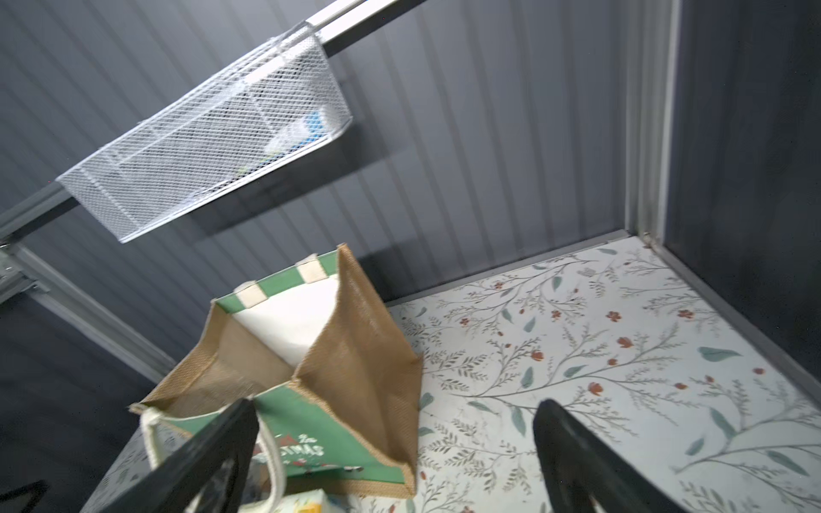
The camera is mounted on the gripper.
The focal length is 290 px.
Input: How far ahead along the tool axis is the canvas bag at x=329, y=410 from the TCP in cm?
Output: roughly 11.1 centimeters
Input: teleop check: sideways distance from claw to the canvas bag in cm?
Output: left 6.4 centimeters
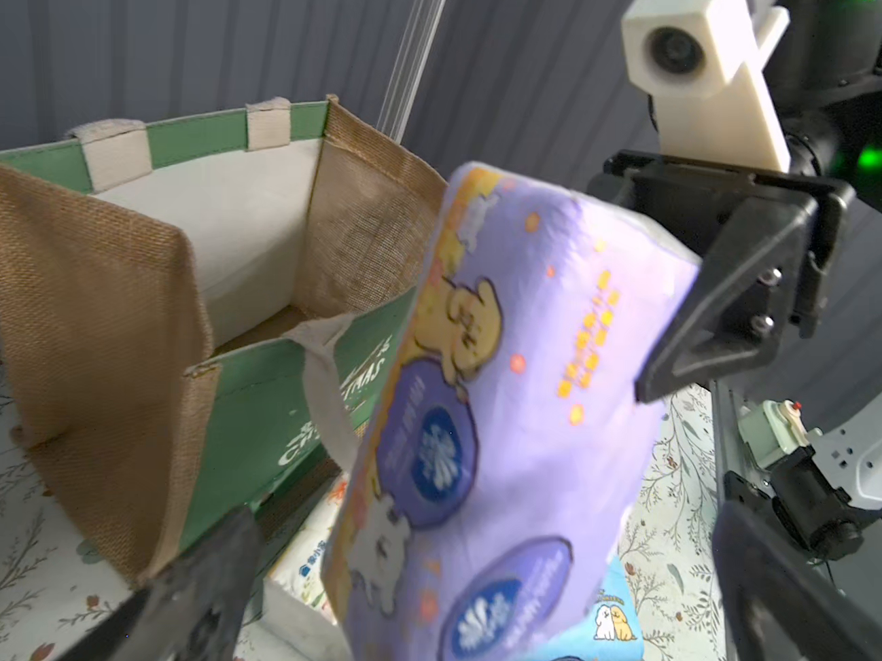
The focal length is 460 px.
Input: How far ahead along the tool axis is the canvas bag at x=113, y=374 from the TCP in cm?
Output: roughly 16.8 centimeters
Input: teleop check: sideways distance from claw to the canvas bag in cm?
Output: left 23.4 centimeters
